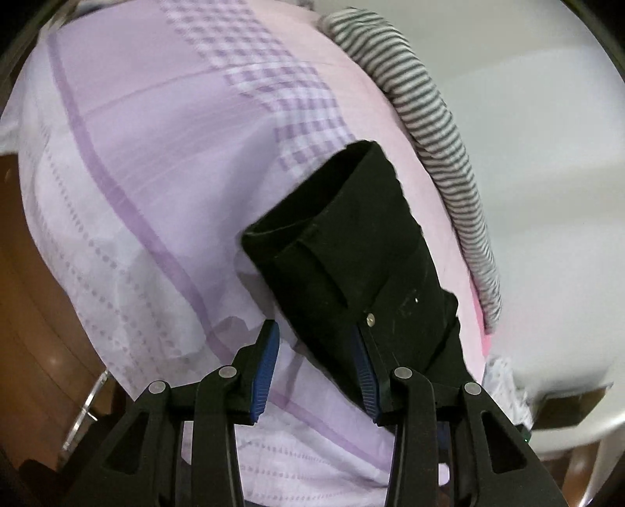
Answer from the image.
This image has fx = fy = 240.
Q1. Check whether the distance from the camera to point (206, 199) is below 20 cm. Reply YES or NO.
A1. YES

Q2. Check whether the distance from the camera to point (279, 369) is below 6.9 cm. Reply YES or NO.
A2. NO

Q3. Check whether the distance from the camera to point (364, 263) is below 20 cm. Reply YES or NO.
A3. YES

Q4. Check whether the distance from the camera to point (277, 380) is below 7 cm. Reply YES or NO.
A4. NO

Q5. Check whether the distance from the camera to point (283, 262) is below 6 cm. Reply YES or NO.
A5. NO

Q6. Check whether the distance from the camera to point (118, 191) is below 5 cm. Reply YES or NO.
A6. NO

